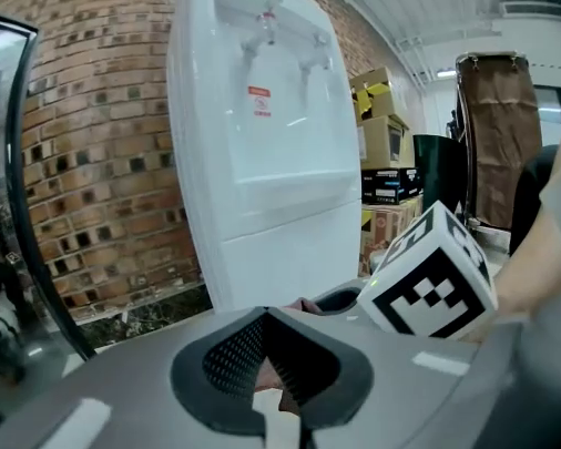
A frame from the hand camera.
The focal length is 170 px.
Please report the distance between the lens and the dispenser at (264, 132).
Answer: It's roughly 20.4 cm from the lens.
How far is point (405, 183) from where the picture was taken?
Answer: About 69.4 cm.
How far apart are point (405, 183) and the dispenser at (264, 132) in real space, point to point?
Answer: They're about 78.4 cm apart.
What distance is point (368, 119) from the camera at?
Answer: 63.9 cm or so.
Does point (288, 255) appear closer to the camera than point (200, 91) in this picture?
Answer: no
